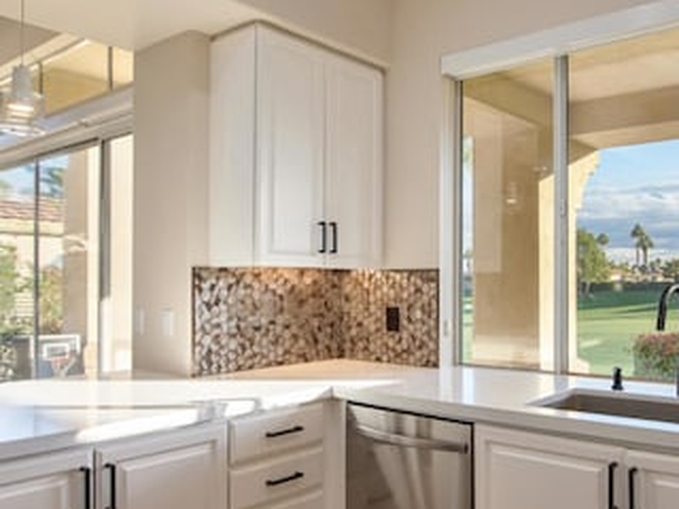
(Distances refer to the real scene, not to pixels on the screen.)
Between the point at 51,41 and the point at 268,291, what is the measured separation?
8.82 feet

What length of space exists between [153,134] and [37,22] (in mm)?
600

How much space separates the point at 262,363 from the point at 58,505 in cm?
138

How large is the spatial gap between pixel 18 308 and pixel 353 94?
3708 mm

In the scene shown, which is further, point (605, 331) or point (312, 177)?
point (312, 177)

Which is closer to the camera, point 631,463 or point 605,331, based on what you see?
point 631,463

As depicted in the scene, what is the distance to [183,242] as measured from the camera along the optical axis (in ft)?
9.67

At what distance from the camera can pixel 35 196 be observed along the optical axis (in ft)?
17.4

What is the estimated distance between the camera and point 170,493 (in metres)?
2.08

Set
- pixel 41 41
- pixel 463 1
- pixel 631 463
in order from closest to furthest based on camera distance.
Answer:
pixel 631 463
pixel 463 1
pixel 41 41

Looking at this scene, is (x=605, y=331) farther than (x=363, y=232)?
No

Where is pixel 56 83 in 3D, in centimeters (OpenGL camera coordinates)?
(-186, 116, -480)

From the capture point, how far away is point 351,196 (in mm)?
3101

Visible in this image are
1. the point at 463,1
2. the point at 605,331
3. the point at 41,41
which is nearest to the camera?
the point at 605,331

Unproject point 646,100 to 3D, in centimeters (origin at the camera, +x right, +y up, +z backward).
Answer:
(127, 64, -239)

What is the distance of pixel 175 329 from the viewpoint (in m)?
3.00

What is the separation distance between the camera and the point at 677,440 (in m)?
1.54

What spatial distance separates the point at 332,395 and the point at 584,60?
1781 millimetres

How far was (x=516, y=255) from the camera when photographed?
2.81 m

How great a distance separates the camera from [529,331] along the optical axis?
2748mm

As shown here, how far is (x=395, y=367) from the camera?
3.07m

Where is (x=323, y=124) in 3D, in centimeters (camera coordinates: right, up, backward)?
(-5, 61, -301)

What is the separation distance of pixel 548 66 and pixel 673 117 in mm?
644
